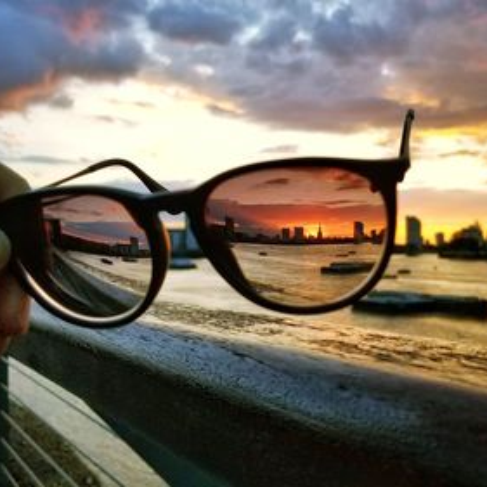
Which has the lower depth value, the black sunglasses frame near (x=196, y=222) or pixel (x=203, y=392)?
pixel (x=203, y=392)
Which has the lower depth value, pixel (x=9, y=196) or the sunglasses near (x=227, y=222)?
pixel (x=9, y=196)
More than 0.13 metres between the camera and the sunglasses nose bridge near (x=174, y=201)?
yep
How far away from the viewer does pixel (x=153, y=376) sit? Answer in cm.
28.3
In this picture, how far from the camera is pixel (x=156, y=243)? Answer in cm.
31.3
